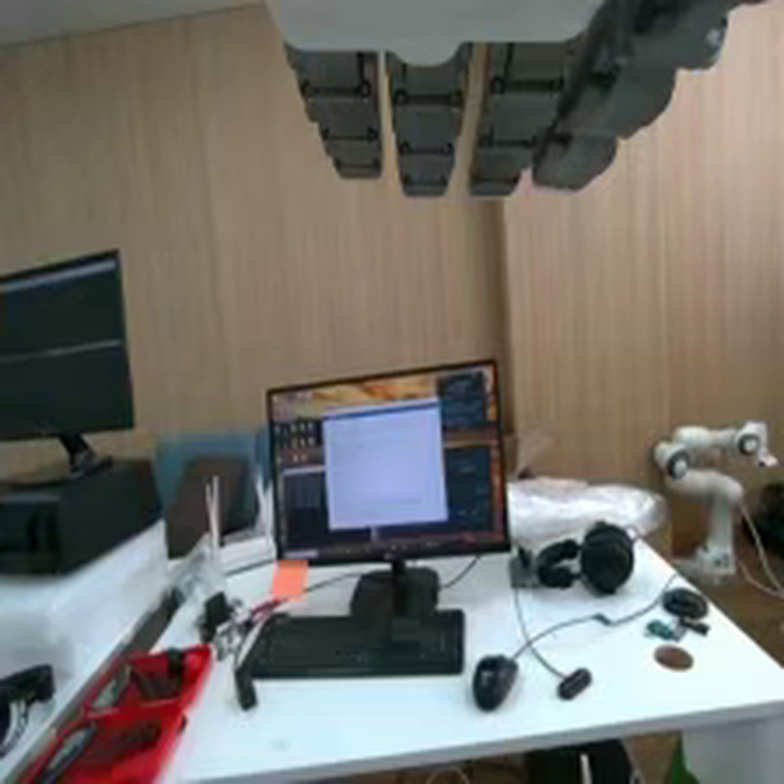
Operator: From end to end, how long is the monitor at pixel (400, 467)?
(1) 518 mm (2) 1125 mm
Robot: (1) 518 mm
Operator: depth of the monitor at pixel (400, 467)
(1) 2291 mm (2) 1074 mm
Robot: (2) 1074 mm
